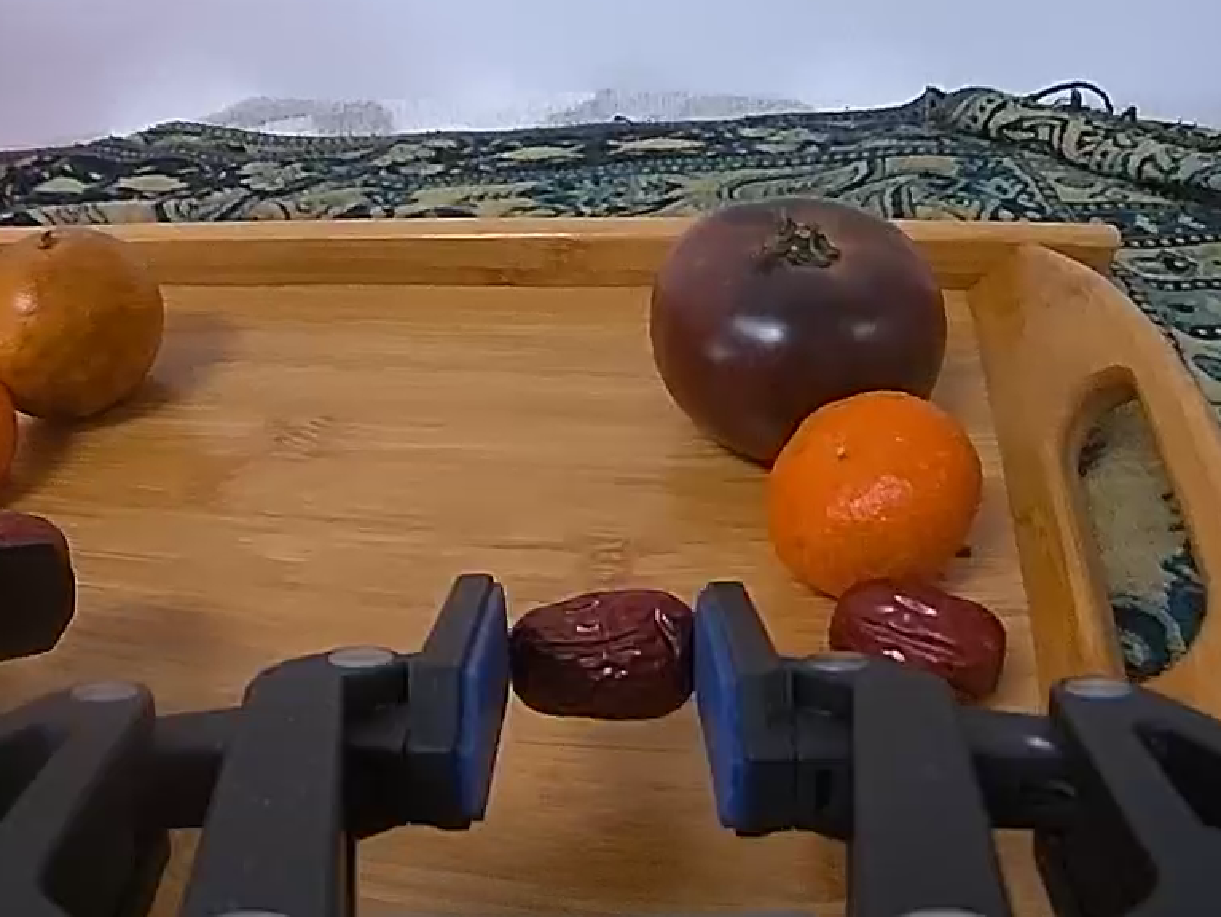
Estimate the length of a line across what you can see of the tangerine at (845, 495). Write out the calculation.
Real size ≈ 4.0 cm
Edge pixels: (768, 509), (981, 472)
Size in the image = √((981 - 768)² + (509 - 472)²) = 216 px
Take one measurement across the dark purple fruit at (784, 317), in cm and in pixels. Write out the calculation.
Real size ≈ 6.2 cm
Edge pixels: (658, 372), (924, 258)
Size in the image = √((924 - 658)² + (372 - 258)²) = 289 px
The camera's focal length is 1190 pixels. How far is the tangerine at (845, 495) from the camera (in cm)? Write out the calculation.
Depth = focal length · real size / size in the image = 1190 · 4.0 / 216 = 22.0 cm
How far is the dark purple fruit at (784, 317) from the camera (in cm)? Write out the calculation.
Depth = focal length · real size / size in the image = 1190 · 6.2 / 289 = 25.5 cm
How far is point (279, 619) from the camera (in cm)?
22.5
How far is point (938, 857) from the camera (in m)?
0.066
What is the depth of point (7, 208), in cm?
47.4
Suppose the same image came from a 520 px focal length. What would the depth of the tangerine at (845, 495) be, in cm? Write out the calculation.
Depth = focal length · real size / size in the image = 520 · 4.0 / 216 = 9.6 cm
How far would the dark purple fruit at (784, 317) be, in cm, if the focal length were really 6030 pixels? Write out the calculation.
Depth = focal length · real size / size in the image = 6030 · 6.2 / 289 = 129.4 cm
